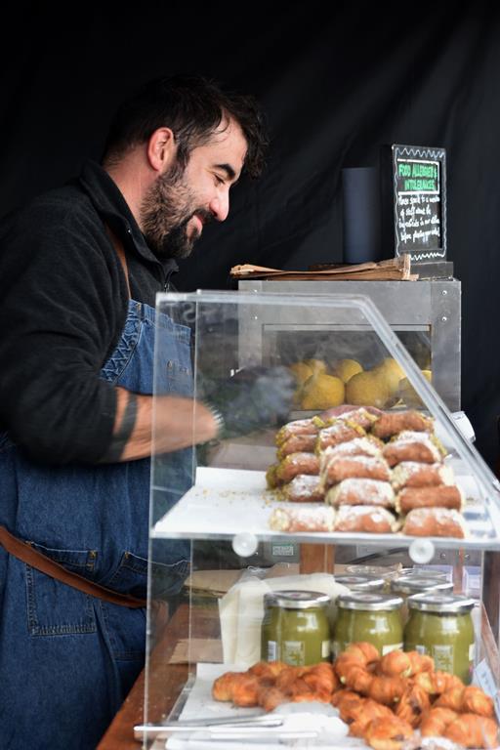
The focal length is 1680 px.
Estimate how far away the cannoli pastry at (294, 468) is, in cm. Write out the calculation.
Edge pixels: (275, 473), (319, 460)
Physical size ≈ 4.7 cm
Size in the image = √((319 - 275)² + (473 - 460)²) = 46 px
Depth = focal length × physical size / size in the image = 1680 × 4.7 / 46 = 171.7 cm
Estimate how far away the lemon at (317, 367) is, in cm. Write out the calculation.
Edge pixels: (307, 366), (327, 366)
Physical size ≈ 2.1 cm
Size in the image = 327 - 307 = 20 px
Depth = focal length × physical size / size in the image = 1680 × 2.1 / 20 = 176.4 cm
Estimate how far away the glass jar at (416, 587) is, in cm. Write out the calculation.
Edge pixels: (403, 613), (453, 583)
Physical size ≈ 6.3 cm
Size in the image = √((453 - 403)² + (613 - 583)²) = 58 px
Depth = focal length × physical size / size in the image = 1680 × 6.3 / 58 = 182.5 cm
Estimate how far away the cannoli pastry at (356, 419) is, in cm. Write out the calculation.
Edge pixels: (343, 408), (375, 420)
Physical size ≈ 3.6 cm
Size in the image = √((375 - 343)² + (420 - 408)²) = 34 px
Depth = focal length × physical size / size in the image = 1680 × 3.6 / 34 = 177.9 cm
